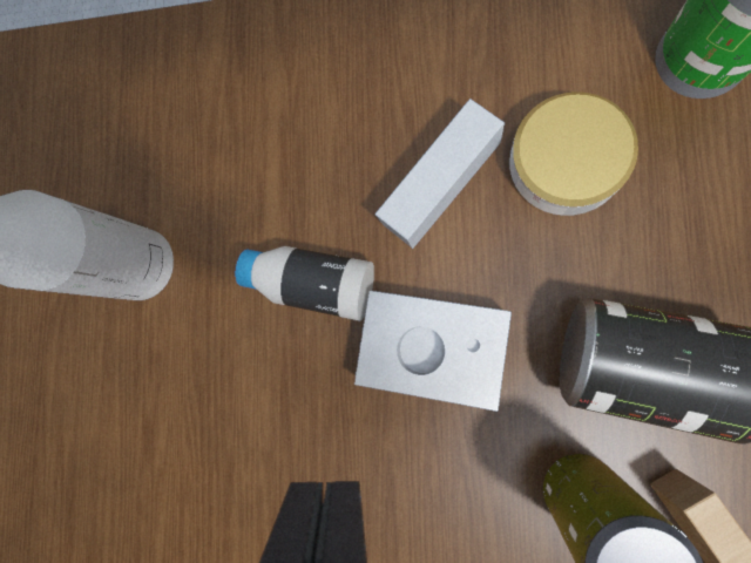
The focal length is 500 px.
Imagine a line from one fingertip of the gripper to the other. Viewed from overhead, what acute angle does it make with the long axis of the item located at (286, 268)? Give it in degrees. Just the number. 12
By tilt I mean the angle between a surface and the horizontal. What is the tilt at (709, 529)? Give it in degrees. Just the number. 0
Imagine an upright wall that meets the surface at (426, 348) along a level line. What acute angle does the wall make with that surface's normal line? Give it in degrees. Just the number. 0
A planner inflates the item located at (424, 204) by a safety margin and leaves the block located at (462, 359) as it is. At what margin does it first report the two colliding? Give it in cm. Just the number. 4
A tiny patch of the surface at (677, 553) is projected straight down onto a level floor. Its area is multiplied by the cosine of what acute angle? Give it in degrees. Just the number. 0
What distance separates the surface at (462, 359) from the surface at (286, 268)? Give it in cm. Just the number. 14
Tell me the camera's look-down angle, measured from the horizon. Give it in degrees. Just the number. 78
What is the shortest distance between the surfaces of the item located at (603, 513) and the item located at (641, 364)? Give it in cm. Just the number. 3
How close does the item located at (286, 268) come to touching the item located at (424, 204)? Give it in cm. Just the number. 3
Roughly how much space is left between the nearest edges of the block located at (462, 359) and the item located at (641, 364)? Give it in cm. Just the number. 4
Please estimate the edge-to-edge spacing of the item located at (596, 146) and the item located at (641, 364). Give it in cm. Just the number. 7
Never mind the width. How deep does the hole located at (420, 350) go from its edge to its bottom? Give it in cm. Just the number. 2
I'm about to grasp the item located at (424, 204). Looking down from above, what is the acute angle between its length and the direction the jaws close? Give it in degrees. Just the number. 49
